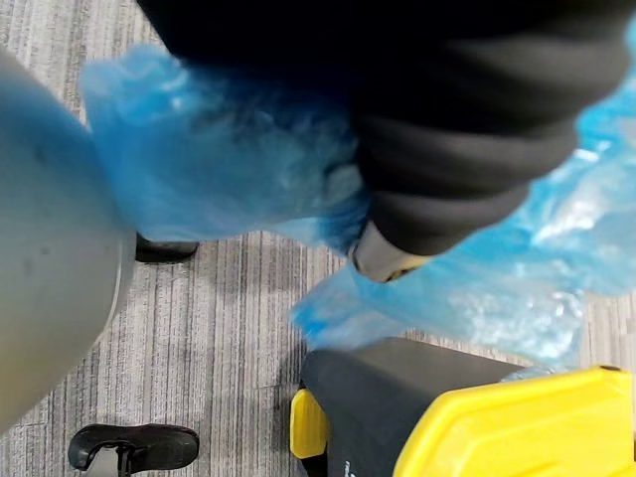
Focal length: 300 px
> how far behind pixel x=118, y=77, depth-wise, is pixel x=407, y=320, in millimetres?
43 mm
> Seen from the camera, which is farther off, pixel x=37, y=237 or pixel x=59, y=81?
pixel x=59, y=81
> How far is pixel x=544, y=197 from where the picture was taken, in millimetres?
115 mm
